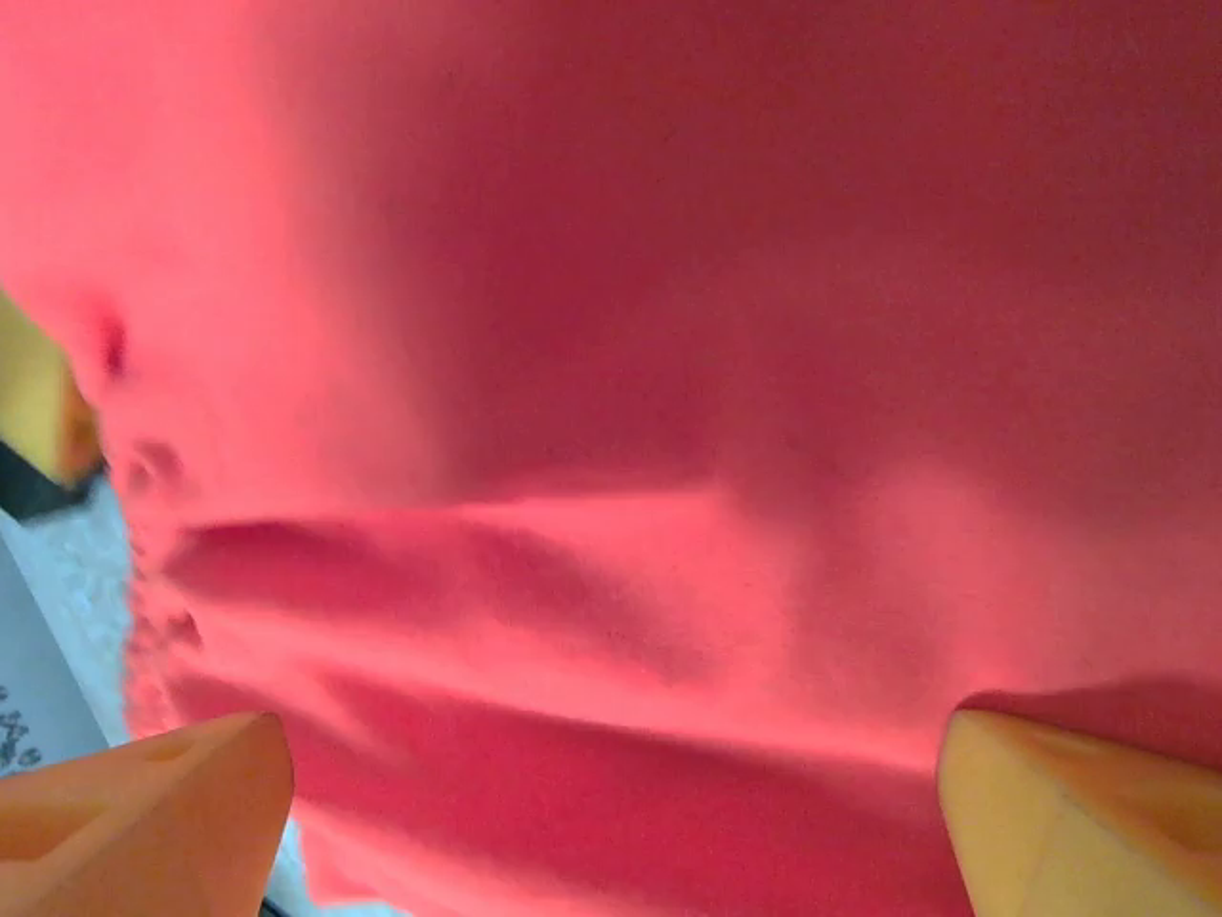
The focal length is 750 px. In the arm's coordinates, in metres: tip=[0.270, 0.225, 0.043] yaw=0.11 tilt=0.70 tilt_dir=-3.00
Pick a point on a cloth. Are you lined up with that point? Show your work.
Cloth: at (669, 478)
Spot straight below the gripper: (699, 671)
Error right in the image ≈ -0.008 m
Error up in the image ≈ 0.027 m
Image right, in the arm's axes = (cos(yaw), sin(yaw)) = (cos(0.11), sin(0.11)) = (0.994, 0.110)
Image up, in the arm's axes = (-sin(yaw), cos(yaw)) = (-0.110, 0.994)
Move = error right × image right + error up × image up = -0.008 × (0.994, 0.110) + 0.027 × (-0.110, 0.994) = (-0.011, 0.026) m
Goal = tip + move = (0.270, 0.225) + (-0.011, 0.026) = (0.259, 0.251) m
Distance to move = √((-0.011)² + 0.026²) = 0.028 m
Lined up (within 0.02 m)? 0.028 ≥ 0.02, so no
